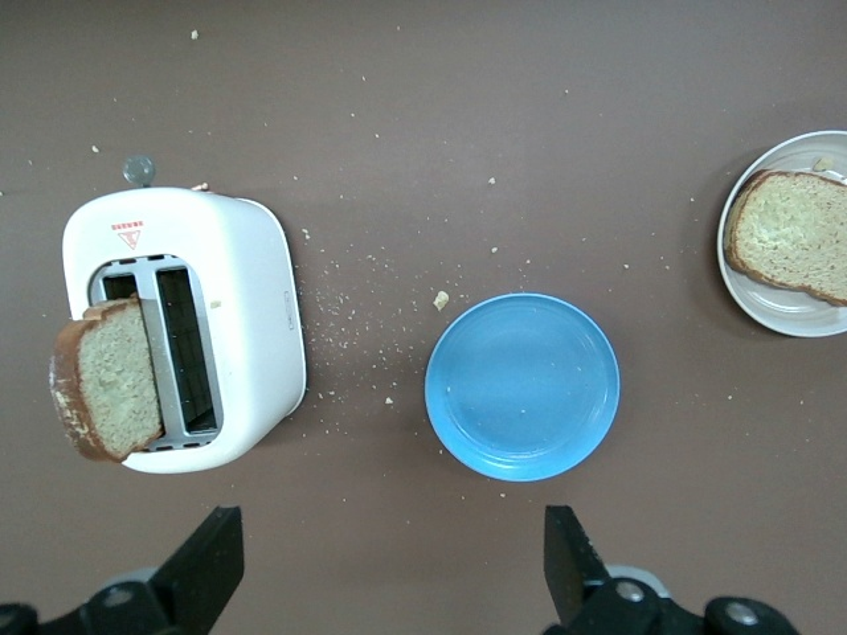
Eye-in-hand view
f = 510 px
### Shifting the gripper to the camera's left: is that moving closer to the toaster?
Yes

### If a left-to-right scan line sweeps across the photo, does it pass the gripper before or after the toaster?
After

